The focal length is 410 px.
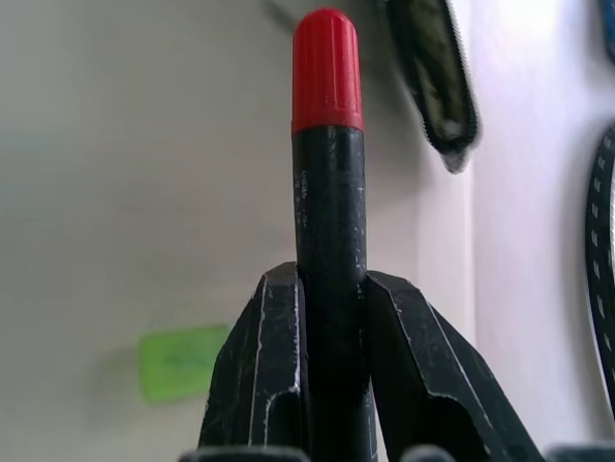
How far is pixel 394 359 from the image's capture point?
0.227 ft

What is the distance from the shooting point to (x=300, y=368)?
0.197 ft

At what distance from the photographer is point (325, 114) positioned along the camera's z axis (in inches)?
3.56

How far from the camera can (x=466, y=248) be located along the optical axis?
0.245 m

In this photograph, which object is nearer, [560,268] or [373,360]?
[373,360]

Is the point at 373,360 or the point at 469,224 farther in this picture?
the point at 469,224

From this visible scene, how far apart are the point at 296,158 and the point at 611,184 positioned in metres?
0.316

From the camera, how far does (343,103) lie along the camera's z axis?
9.1 centimetres

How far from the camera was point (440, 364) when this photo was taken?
0.205ft

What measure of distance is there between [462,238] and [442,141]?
0.239 ft

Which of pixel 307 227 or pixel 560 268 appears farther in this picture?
pixel 560 268

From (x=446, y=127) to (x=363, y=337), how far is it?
0.456 ft

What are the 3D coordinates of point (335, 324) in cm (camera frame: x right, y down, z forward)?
(0.6, 1.9, 8.5)

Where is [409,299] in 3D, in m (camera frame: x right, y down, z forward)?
(0.020, 0.013, 0.079)

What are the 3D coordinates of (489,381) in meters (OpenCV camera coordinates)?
(0.027, 0.023, 0.061)

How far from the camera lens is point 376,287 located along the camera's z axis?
86 mm

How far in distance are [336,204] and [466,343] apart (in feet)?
0.125

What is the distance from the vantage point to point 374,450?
86 millimetres

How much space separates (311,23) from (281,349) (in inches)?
2.90

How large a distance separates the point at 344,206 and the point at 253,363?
0.041 meters

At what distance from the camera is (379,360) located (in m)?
0.078
